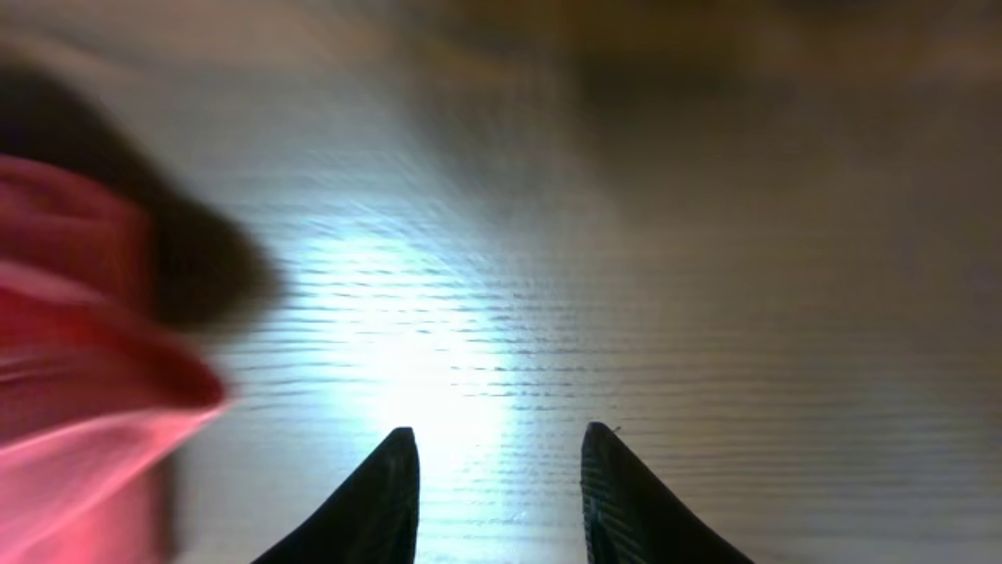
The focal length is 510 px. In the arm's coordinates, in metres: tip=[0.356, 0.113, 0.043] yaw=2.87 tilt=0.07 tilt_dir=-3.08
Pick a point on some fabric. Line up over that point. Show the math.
Fabric: at (110, 394)
Going straight down, the gripper lands at: (484, 322)
Gap right in the image ~ -0.083 m
Gap up in the image ~ 0.004 m
Image right, in the arm's axes = (cos(yaw), sin(yaw)) = (cos(2.87), sin(2.87)) = (-0.963, 0.268)
Image up, in the arm's axes = (-sin(yaw), cos(yaw)) = (-0.268, -0.963)
Move = gap right * image right + gap up * image up = -0.083 * (-0.963, 0.268) + 0.004 * (-0.268, -0.963) = (0.079, -0.026) m
Goal = tip + move = (0.356, 0.113) + (0.079, -0.026) = (0.435, 0.087) m
Length of the move = sqrt(0.079**2 + (-0.026)**2) = 0.083 m
Lined up before moving (within 0.02 m)? 0.083 >= 0.02, so no
